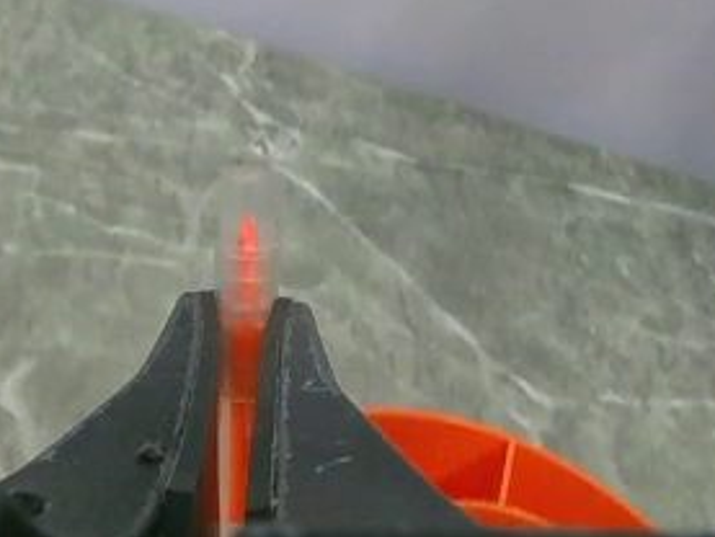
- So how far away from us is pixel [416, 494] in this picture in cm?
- 8.0 centimeters.
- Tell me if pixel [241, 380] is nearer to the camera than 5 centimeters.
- No.
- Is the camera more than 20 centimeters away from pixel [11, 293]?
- Yes.
